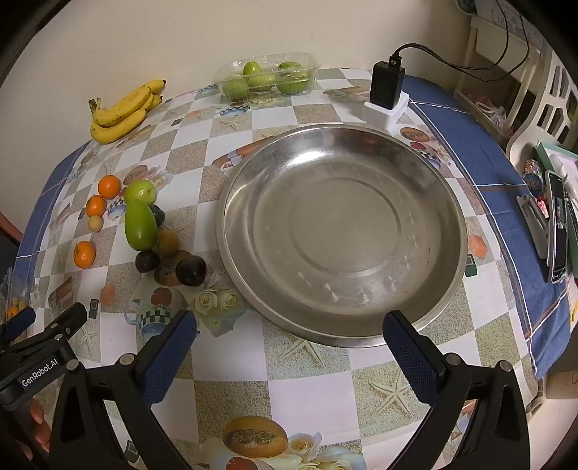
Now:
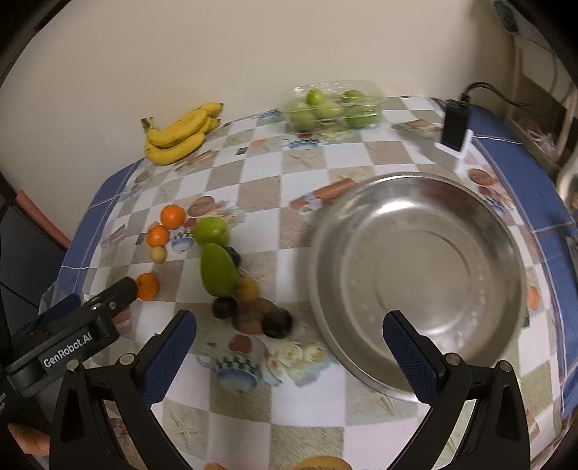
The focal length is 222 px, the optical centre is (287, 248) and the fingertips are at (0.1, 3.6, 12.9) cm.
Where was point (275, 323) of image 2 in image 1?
[189, 270]
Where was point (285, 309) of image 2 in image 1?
[200, 257]
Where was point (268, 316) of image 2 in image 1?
[181, 264]
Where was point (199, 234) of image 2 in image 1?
[128, 196]
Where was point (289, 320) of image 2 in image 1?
[203, 267]
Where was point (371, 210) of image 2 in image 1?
[287, 160]
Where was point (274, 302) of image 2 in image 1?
[191, 252]
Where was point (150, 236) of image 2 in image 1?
[88, 206]
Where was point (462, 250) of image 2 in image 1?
[389, 196]
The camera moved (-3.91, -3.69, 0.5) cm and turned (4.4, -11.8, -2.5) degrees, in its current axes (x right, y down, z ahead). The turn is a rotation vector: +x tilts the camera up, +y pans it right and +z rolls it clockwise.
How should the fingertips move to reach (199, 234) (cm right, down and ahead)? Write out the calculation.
Same point in image 1: (128, 196)
Lens distortion: too large to triangulate
Depth by eye ≈ 25.6 cm
Right of the camera ≈ -10.8 cm
Down from the camera ≈ -1.8 cm
From the fingertips = (right, down, depth) − fingertips = (-10.8, -1.8, 25.6) − (0.1, 3.6, 12.9) = (-10.9, -5.4, 12.7) cm
Is that point where the fingertips would close? no
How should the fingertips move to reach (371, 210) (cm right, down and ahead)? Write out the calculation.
Same point in image 1: (287, 160)
Lens distortion: too large to triangulate
Depth by eye ≈ 23.5 cm
Right of the camera ≈ 9.5 cm
Down from the camera ≈ -4.3 cm
From the fingertips = (right, down, depth) − fingertips = (9.5, -4.3, 23.5) − (0.1, 3.6, 12.9) = (9.4, -7.9, 10.6) cm
Is that point where the fingertips would close? no
